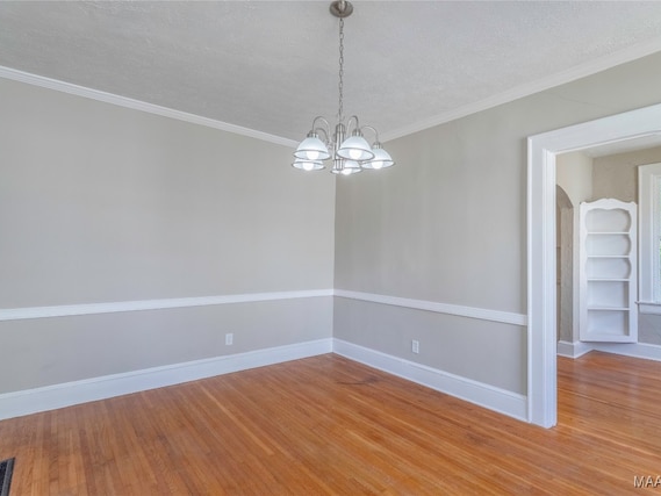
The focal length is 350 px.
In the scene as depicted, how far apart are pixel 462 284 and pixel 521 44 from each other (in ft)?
6.35

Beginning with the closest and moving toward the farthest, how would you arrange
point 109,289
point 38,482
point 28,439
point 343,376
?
point 38,482, point 28,439, point 109,289, point 343,376

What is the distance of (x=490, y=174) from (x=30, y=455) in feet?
13.0

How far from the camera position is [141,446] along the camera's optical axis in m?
2.44

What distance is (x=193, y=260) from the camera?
12.1ft

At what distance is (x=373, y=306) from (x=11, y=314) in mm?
3326

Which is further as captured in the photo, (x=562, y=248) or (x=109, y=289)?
(x=562, y=248)

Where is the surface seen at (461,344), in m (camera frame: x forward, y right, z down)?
(3.27, 1.23, 0.90)

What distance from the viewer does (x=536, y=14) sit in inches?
78.7

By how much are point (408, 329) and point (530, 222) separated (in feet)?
5.37

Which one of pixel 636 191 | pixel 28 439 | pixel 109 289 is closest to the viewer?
pixel 28 439

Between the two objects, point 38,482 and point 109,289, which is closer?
point 38,482

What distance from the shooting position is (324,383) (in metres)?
3.59

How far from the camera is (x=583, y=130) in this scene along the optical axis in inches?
99.5

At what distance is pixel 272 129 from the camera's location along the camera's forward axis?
3961 millimetres

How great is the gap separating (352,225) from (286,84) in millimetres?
2033

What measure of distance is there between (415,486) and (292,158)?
356 cm

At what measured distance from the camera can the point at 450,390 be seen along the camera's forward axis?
10.9 ft

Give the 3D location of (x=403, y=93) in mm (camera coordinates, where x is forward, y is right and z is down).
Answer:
(3016, 630, -1324)

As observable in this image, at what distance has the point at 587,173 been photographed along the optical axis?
4.87 meters

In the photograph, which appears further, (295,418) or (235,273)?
(235,273)

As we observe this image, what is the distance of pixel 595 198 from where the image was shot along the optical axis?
16.1 ft

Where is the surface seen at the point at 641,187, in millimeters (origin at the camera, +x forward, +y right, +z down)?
(4510, 4048, -784)
